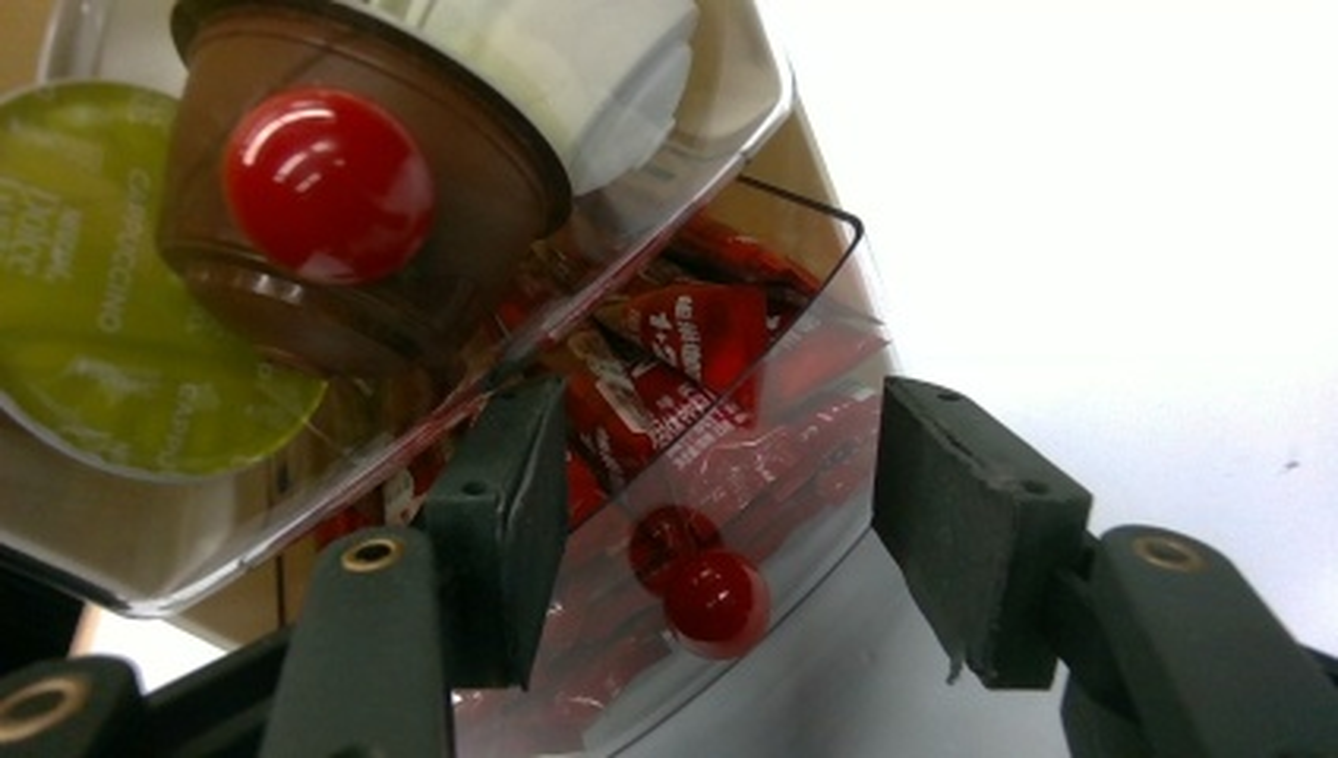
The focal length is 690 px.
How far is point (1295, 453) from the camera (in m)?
0.136
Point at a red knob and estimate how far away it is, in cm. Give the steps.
Pixel: (326, 175)
Endpoints: (225, 186), (430, 186)
Span in the image = 430 − 225 = 205 px
Physical span ≈ 1.7 cm
Distance = focal length × physical span ÷ span in the image = 690 × 1.7 ÷ 205 = 5.7 cm
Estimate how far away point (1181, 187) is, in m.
0.191
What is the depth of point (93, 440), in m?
0.079
